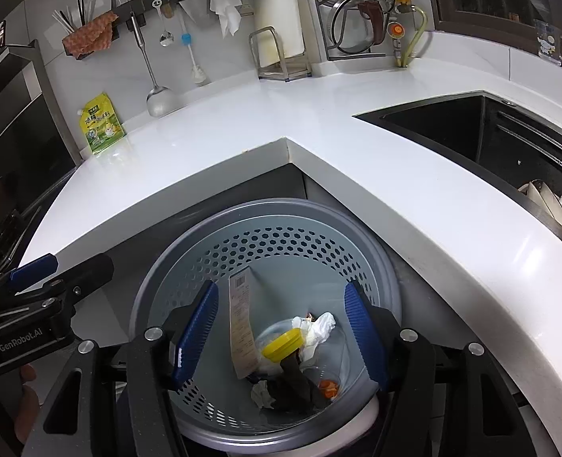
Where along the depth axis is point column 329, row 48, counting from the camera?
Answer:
I'd estimate 19.7 inches.
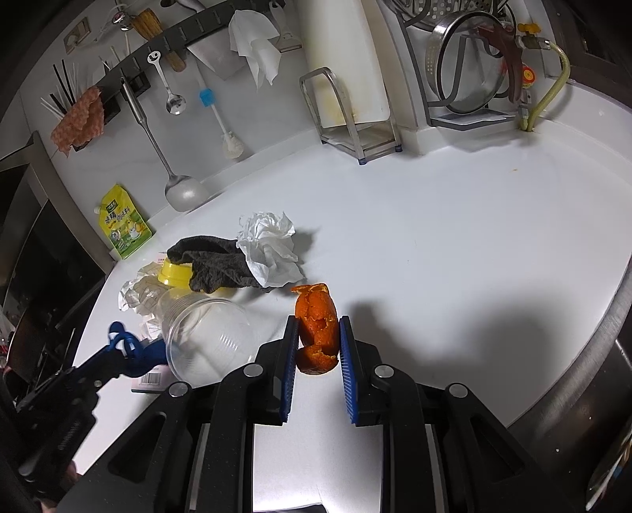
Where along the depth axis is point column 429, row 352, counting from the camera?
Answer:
I'd estimate 5.3 inches.
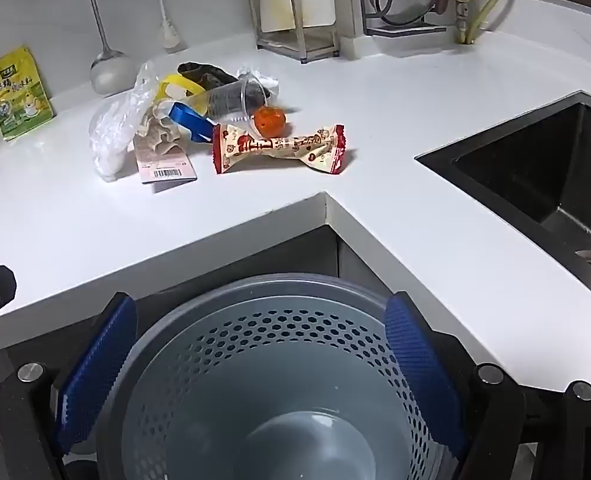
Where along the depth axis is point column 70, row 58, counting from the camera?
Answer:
I'd estimate 22.6 inches.
